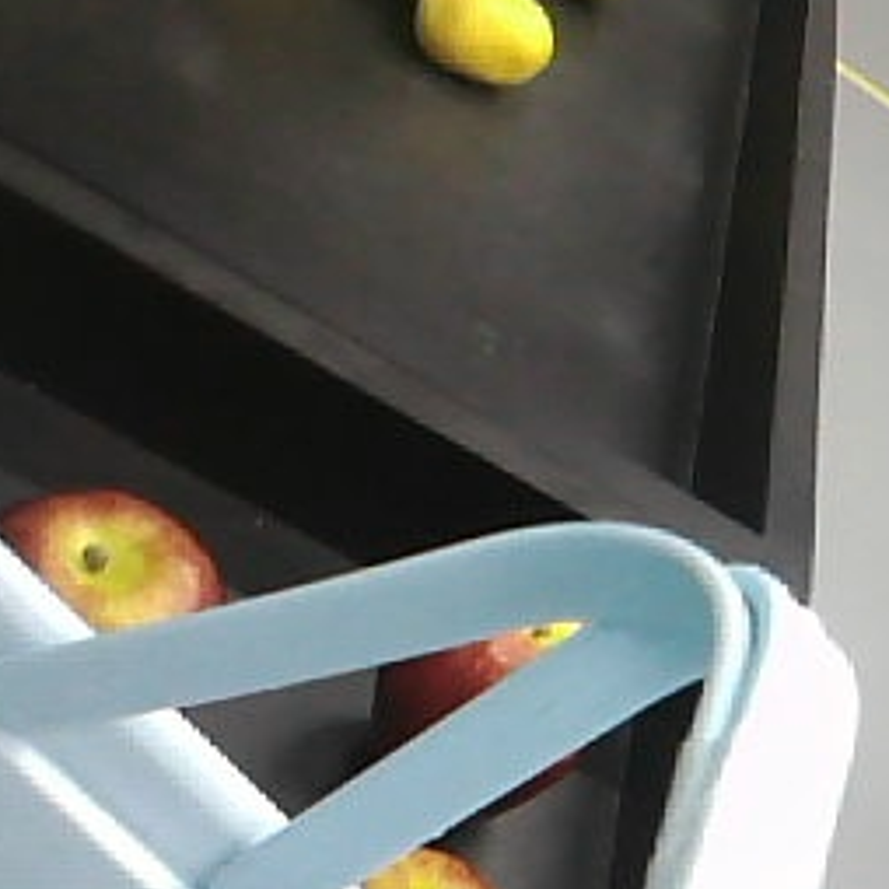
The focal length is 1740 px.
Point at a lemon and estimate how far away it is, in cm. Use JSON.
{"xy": [481, 26], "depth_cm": 91.1}
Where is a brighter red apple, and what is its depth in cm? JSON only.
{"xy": [106, 551], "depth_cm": 49.4}
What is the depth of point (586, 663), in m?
0.181
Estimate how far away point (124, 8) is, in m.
0.797
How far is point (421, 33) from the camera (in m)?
0.922
